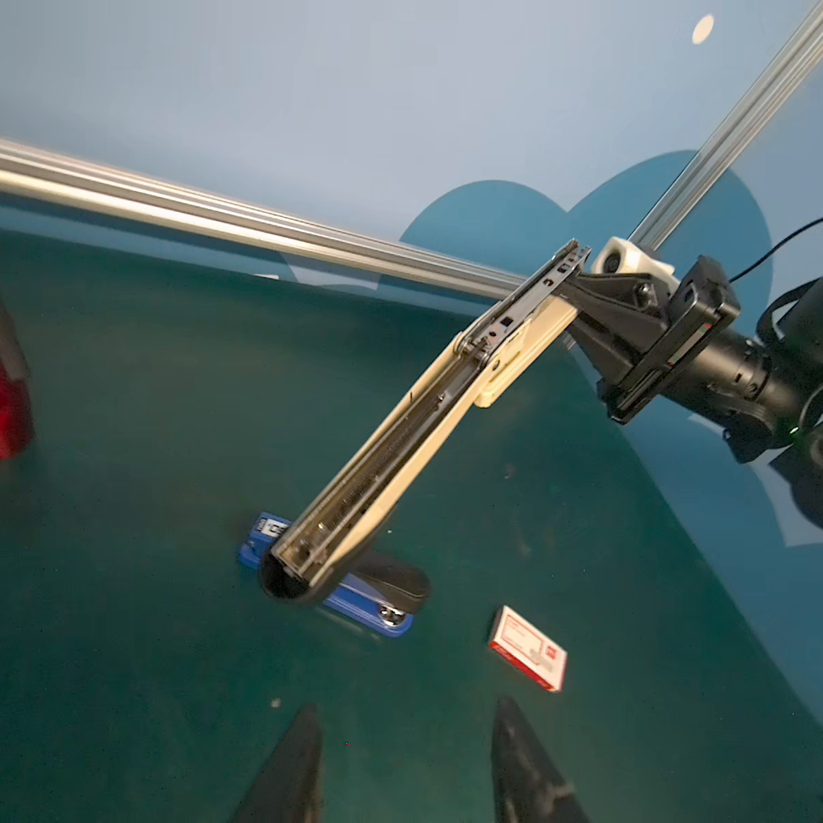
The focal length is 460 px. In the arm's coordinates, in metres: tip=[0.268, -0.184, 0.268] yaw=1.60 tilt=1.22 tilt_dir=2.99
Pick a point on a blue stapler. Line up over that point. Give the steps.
Blue stapler: at (376, 612)
Spot straight below the gripper: below the image
Error right in the image ≈ 0.092 m
Error up in the image ≈ 0.130 m
Image right, in the arm's axes = (cos(yaw), sin(yaw)) = (cos(1.60), sin(1.60)) = (-0.029, 1.000)
Image up, in the arm's axes = (-sin(yaw), cos(yaw)) = (-1.000, -0.029)
Move = error right × image right + error up × image up = 0.092 × (-0.029, 1.000) + 0.130 × (-1.000, -0.029) = (-0.133, 0.088) m
New position = tip + move = (0.268, -0.184) + (-0.133, 0.088) = (0.135, -0.096) m
Distance to move = √((-0.133)² + 0.088²) = 0.159 m
Already lined up (within 0.02 m)? 0.159 ≥ 0.02, so no
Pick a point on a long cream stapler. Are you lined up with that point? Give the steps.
Long cream stapler: at (398, 441)
Spot straight below the gripper: below the image
Error right in the image ≈ 0.024 m
Error up in the image ≈ 0.122 m
Image right, in the arm's axes = (cos(yaw), sin(yaw)) = (cos(1.60), sin(1.60)) = (-0.029, 1.000)
Image up, in the arm's axes = (-sin(yaw), cos(yaw)) = (-1.000, -0.029)
Move = error right × image right + error up × image up = 0.024 × (-0.029, 1.000) + 0.122 × (-1.000, -0.029) = (-0.123, 0.020) m
New position = tip + move = (0.268, -0.184) + (-0.123, 0.020) = (0.145, -0.164) m
Distance to move = √((-0.123)² + 0.020²) = 0.125 m
Lined up (within 0.02 m)? 0.125 ≥ 0.02, so no
